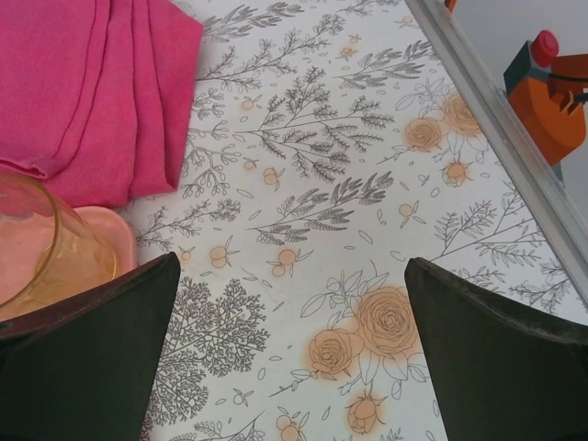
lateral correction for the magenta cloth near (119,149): left
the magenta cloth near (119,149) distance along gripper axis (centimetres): 12.1
